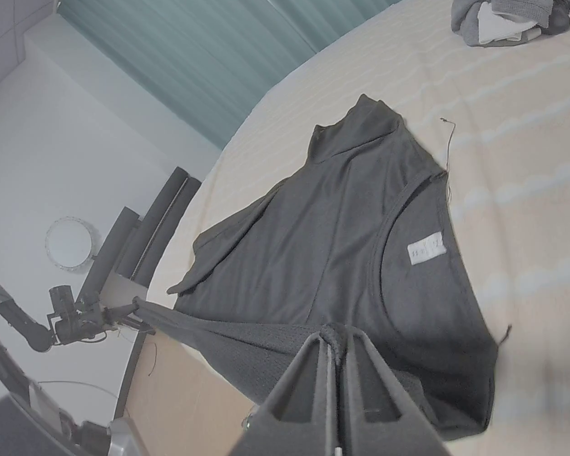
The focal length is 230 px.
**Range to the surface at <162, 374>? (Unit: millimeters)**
Approx. 1629 millimeters

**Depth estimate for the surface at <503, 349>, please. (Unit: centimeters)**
Approx. 9.7 centimeters

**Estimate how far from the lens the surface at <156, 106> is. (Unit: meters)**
Approx. 2.243 meters

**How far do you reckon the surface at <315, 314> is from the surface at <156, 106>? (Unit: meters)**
Approx. 2.836 meters

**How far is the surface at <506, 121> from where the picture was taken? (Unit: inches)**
Approx. 6.2 inches

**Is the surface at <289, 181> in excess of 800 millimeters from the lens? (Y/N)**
N

